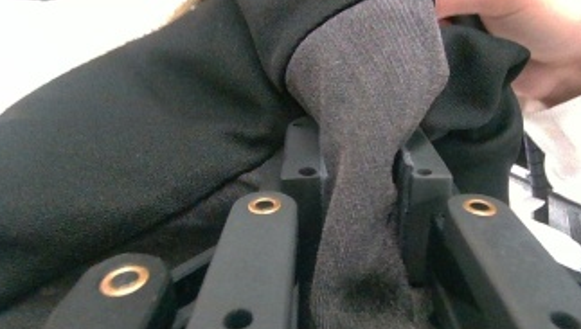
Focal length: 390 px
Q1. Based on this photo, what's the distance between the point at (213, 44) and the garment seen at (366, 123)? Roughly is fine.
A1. About 7 cm

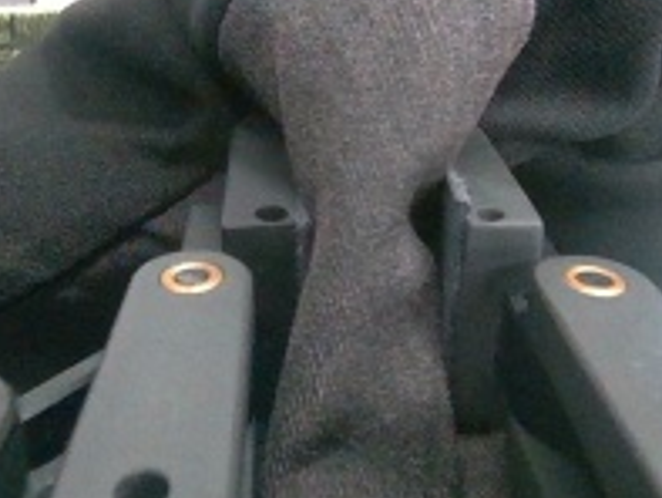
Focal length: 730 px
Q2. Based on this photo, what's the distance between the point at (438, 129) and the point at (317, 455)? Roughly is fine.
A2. About 4 cm

